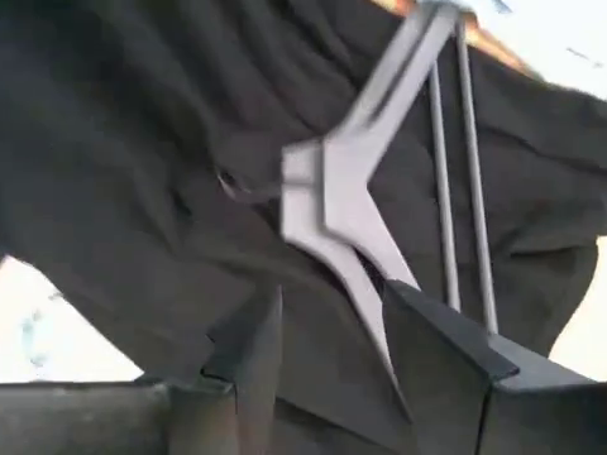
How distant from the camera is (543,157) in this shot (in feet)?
1.261

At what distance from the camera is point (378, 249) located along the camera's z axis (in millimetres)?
340

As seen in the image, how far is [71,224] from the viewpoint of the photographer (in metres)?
0.310

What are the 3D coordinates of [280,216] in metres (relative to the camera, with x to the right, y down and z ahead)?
(-0.019, -0.009, 0.339)

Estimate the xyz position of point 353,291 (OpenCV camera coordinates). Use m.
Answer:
(0.040, 0.051, 0.329)

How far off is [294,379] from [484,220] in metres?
0.216

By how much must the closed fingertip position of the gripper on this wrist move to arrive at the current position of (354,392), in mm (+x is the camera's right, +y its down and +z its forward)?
(30, 106, 203)

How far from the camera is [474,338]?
72mm

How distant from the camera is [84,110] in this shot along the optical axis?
0.321m

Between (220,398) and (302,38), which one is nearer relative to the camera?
(220,398)

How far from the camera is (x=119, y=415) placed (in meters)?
0.035

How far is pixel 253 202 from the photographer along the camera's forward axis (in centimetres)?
34.0

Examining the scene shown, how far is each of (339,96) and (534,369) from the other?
1.134ft

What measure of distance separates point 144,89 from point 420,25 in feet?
0.861

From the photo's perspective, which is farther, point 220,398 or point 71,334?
point 71,334

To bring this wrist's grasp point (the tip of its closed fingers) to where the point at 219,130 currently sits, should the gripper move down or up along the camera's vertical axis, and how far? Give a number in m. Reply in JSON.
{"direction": "up", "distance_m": 0.101}

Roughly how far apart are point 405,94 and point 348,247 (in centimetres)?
15.6

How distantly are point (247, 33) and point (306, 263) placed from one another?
0.206 metres

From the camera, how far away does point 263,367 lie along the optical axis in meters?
0.076

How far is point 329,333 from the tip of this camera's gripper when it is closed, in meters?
0.225

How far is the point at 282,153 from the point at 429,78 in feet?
0.534

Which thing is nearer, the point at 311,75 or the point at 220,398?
the point at 220,398

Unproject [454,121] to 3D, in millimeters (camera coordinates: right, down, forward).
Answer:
(141, -99, 385)

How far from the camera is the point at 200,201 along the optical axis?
33.6cm

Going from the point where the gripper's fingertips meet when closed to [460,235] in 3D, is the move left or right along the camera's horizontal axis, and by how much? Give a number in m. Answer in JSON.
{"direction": "right", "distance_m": 0.129}
